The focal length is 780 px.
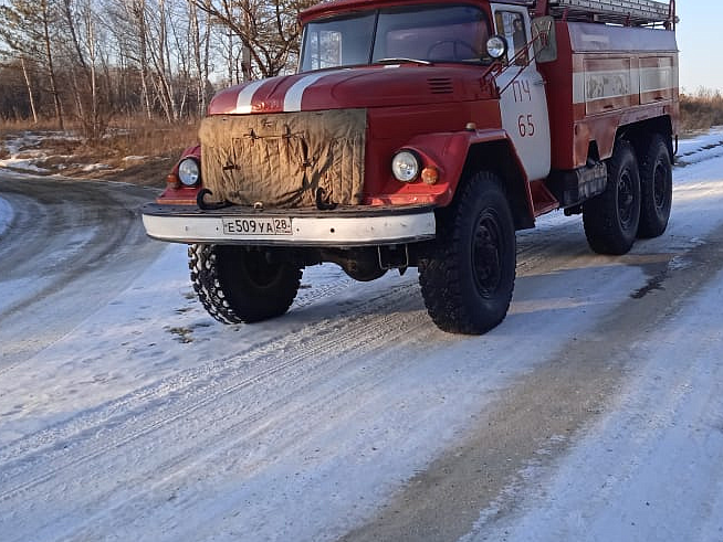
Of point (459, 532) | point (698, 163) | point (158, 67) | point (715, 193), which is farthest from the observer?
point (158, 67)

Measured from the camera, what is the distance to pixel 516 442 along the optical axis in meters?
3.72

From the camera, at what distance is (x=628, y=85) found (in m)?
8.06

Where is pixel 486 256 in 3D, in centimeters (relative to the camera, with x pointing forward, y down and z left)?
(549, -10, -89)

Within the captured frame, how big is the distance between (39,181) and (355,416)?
22951 millimetres

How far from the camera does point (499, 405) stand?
417cm

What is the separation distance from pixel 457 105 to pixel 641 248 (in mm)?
3829

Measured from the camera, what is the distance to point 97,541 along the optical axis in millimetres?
3157

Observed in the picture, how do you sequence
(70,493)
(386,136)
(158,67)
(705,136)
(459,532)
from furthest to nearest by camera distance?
(158,67)
(705,136)
(386,136)
(70,493)
(459,532)

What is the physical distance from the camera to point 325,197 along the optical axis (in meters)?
5.06

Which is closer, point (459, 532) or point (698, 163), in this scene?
point (459, 532)

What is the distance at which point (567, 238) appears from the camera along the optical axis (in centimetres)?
911

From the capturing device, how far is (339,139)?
499 cm

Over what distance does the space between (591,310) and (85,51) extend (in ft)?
145

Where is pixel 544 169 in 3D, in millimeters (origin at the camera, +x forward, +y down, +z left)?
(6583, -873, -1571)

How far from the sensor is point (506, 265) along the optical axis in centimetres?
558

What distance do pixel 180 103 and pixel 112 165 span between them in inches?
898

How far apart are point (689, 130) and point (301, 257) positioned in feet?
101

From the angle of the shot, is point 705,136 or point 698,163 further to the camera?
point 705,136

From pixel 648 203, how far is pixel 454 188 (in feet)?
15.0

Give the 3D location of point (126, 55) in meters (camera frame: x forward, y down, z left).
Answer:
(47.84, -12.90, 13.92)

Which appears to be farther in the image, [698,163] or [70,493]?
[698,163]

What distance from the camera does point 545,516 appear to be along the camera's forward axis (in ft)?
9.95
